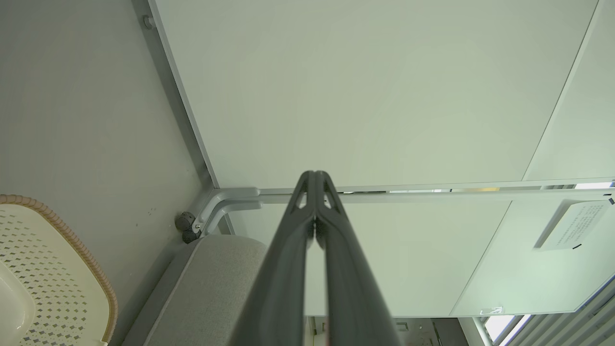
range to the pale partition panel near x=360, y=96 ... 75.2 cm
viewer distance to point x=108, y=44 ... 57.6 cm
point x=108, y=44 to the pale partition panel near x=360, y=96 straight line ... 71.0 cm
